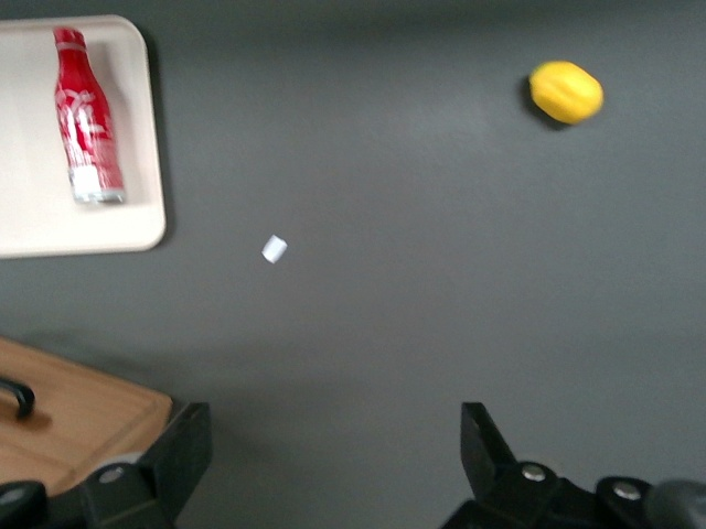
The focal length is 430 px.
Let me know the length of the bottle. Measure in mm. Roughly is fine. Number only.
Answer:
190
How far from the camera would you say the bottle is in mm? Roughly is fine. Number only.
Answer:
464
